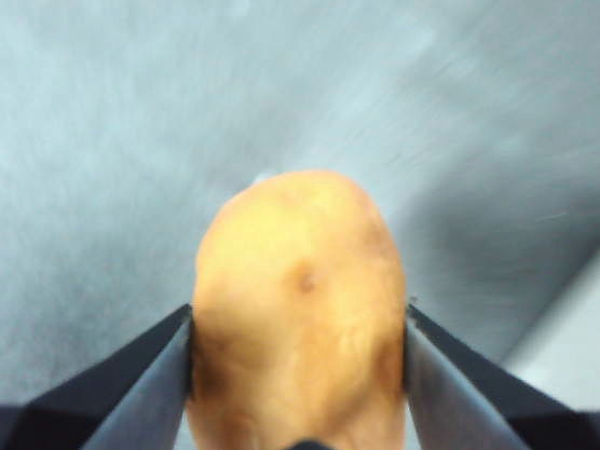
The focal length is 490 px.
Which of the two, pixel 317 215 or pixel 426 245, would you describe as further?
pixel 426 245

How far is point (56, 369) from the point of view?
0.972 ft

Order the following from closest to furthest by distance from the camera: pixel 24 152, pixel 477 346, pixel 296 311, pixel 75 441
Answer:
1. pixel 75 441
2. pixel 296 311
3. pixel 477 346
4. pixel 24 152

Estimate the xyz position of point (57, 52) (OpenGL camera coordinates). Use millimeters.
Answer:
(-172, 123, -348)

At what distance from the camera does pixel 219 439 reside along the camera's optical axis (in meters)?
0.105

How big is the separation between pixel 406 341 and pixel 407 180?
0.215 m

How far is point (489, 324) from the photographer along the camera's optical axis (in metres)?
0.298

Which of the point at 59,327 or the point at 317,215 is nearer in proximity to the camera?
the point at 317,215

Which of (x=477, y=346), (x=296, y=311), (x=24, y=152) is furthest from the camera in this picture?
(x=24, y=152)

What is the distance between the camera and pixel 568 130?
1.070 feet

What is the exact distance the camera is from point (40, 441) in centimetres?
6.1

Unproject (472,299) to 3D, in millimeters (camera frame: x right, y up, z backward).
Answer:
(106, -46, -302)

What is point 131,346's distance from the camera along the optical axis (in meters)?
0.101

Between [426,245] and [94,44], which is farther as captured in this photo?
[94,44]

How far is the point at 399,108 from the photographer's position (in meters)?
0.334

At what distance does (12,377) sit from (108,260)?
8.7 cm

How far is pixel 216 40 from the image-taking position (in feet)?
1.143

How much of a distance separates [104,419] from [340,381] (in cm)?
4.4

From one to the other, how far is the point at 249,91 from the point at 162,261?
13.1 centimetres

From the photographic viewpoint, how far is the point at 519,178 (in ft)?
1.047

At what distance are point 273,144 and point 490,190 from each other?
0.146 metres

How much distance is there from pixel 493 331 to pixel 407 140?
13.4cm

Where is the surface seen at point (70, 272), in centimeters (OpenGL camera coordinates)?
(-14.5, -3.0, -31.0)
